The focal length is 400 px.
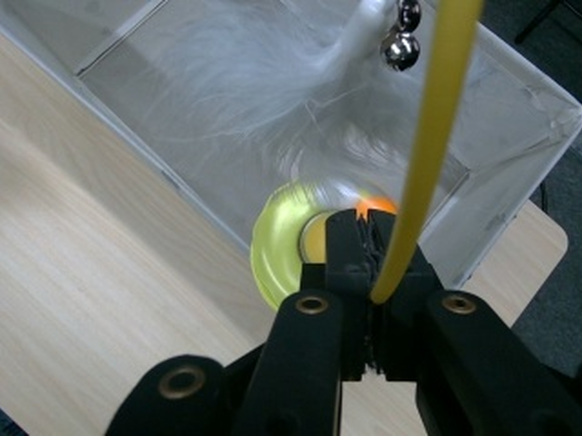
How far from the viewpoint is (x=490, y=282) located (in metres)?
0.478

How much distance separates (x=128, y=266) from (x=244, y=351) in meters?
0.171

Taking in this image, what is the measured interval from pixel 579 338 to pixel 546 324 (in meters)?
0.108

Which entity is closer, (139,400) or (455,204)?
(139,400)

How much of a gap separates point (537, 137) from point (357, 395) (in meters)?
0.343

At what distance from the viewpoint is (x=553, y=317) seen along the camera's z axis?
1090mm

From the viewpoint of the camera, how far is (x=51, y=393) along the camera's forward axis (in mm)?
467

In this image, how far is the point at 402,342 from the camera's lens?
0.078m

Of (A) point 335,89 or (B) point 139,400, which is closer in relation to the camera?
(B) point 139,400

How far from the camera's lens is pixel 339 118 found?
1.648 ft

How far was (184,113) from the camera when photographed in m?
0.505

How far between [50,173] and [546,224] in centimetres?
62.8

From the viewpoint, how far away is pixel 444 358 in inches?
2.44

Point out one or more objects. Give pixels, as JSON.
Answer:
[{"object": "thin yellow wand", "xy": [424, 137]}]

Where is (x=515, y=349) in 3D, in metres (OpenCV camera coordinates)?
(0.034, 0.020, 0.058)

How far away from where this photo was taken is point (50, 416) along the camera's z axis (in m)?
0.464

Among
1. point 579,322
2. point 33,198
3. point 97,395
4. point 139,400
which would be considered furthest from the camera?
point 579,322

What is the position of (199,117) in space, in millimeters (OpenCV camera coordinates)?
(-113, -126, 504)
